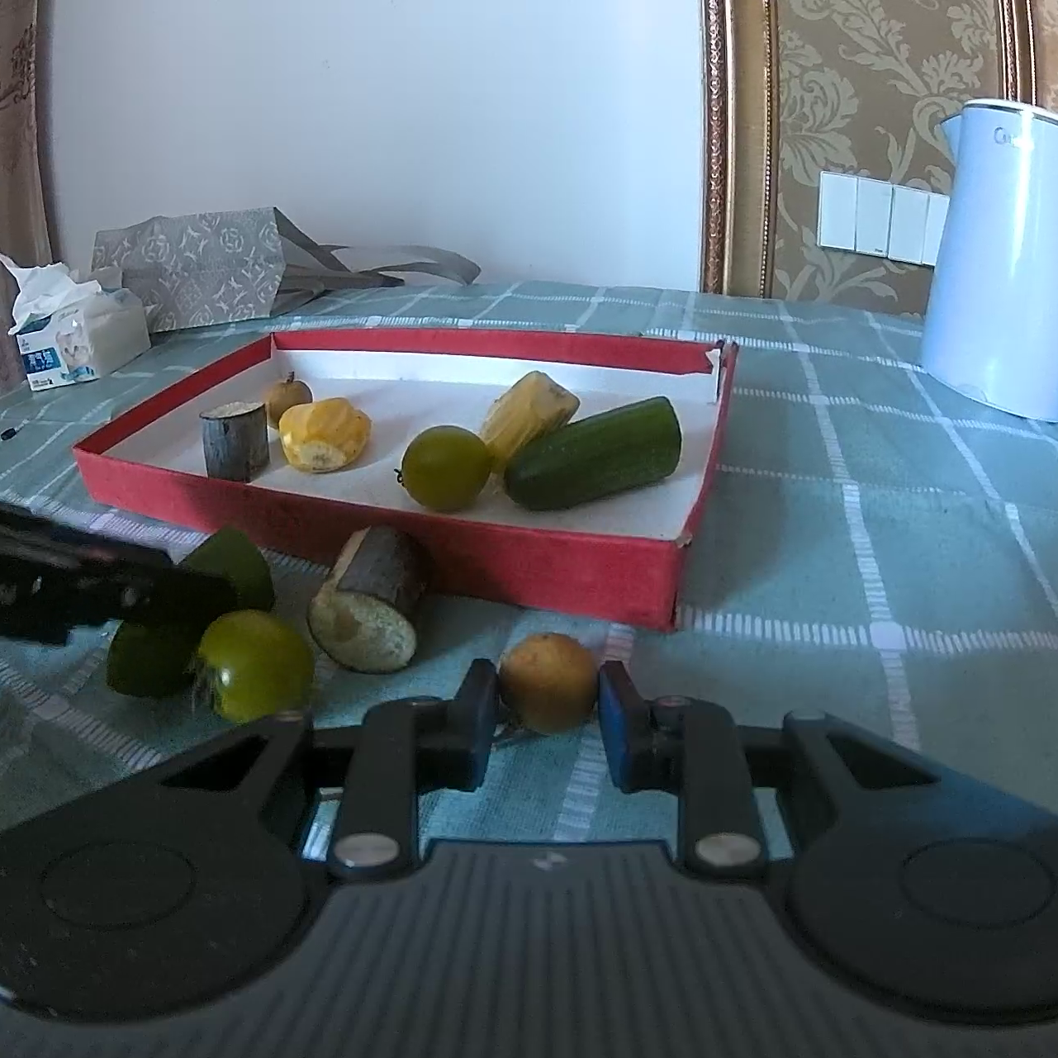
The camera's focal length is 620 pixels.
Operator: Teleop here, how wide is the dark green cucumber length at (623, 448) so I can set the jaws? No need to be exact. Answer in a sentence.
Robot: The breadth of the dark green cucumber length at (623, 448) is about 3 cm.
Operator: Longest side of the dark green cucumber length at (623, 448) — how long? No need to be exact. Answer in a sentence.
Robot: Measured end to end, the dark green cucumber length at (623, 448) is approximately 7 cm.
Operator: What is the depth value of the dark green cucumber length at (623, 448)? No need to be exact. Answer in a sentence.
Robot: Relative to the camera, the dark green cucumber length at (623, 448) sits at a depth of 24 cm.
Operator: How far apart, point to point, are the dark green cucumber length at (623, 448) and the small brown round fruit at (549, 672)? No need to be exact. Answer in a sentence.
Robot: The small brown round fruit at (549, 672) lies at a distance from the dark green cucumber length at (623, 448) of about 13 cm.
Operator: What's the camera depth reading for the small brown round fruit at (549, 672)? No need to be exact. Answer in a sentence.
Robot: From where the picture was taken, the small brown round fruit at (549, 672) is about 14 cm away.
